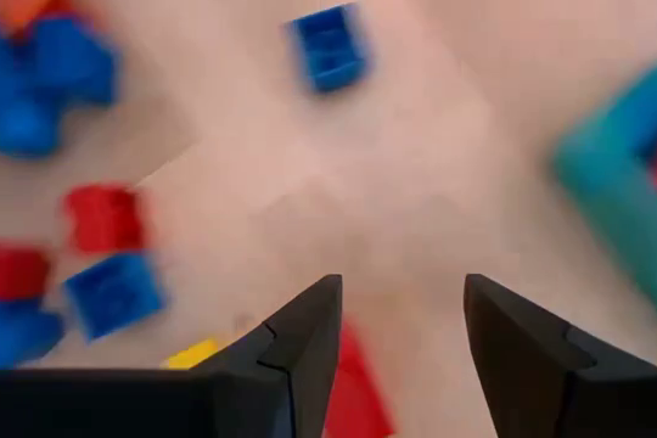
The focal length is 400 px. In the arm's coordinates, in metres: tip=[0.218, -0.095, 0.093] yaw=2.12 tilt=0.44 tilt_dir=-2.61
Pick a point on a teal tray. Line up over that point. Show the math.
Teal tray: pixel (656, 207)
Spot straight below the gripper: (384, 271)
Error right in the image ≈ 0.114 m
Error up in the image ≈ 0.029 m
Image right, in the arm's axes = (cos(yaw), sin(yaw)) = (cos(2.12), sin(2.12)) = (-0.522, 0.853)
Image up, in the arm's axes = (-sin(yaw), cos(yaw)) = (-0.853, -0.522)
Move = error right · image right + error up · image up = 0.114 · (-0.522, 0.853) + 0.029 · (-0.853, -0.522) = (-0.084, 0.082) m
Goal = tip + move = (0.218, -0.095) + (-0.084, 0.082) = (0.134, -0.013) m
Length of the move = √((-0.084)² + 0.082²) = 0.117 m
Lined up before moving (within 0.02 m)? 0.117 ≥ 0.02, so no
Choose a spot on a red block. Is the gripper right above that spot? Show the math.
Red block: pixel (361, 383)
Spot straight below the gripper: (384, 271)
Error right in the image ≈ -0.011 m
Error up in the image ≈ -0.049 m
Image right, in the arm's axes = (cos(yaw), sin(yaw)) = (cos(2.12), sin(2.12)) = (-0.522, 0.853)
Image up, in the arm's axes = (-sin(yaw), cos(yaw)) = (-0.853, -0.522)
Move = error right · image right + error up · image up = -0.011 · (-0.522, 0.853) + (-0.049) · (-0.853, -0.522) = (0.048, 0.016) m
Goal = tip + move = (0.218, -0.095) + (0.048, 0.016) = (0.266, -0.079) m
Length of the move = √(0.048² + 0.016²) = 0.051 m
Lined up (within 0.02 m)? 0.051 ≥ 0.02, so no
